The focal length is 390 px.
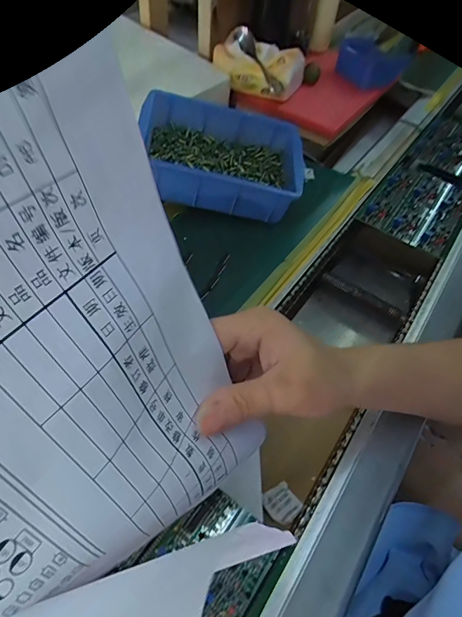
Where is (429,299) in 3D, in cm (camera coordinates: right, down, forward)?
(23.0, -1.0, 45.4)

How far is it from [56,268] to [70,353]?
30 mm

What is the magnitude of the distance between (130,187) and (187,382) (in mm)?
96

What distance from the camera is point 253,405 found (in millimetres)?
203

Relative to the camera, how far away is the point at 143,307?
0.164m

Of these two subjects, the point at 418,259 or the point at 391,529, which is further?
the point at 418,259

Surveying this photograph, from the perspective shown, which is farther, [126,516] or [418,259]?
[418,259]

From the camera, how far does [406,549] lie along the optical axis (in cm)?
41.3

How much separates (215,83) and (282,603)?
0.651 metres

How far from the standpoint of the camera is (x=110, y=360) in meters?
0.151

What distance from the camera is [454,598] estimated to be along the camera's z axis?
23.1 cm

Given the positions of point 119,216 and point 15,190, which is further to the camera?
point 119,216

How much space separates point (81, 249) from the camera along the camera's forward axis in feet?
0.464

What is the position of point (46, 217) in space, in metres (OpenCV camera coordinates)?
(-0.061, -0.030, 0.129)

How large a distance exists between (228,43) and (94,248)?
2.149ft

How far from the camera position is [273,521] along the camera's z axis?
39.5 cm

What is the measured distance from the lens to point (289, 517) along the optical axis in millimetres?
397

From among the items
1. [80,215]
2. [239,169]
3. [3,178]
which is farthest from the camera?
[239,169]

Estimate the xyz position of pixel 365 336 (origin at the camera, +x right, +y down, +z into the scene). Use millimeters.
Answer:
(196, 41, 570)

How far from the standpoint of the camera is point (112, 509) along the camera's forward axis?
0.512 ft

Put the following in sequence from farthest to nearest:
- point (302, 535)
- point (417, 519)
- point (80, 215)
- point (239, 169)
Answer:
point (239, 169) > point (417, 519) > point (302, 535) > point (80, 215)

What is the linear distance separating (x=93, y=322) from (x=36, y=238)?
1.39 inches

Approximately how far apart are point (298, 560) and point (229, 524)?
57mm
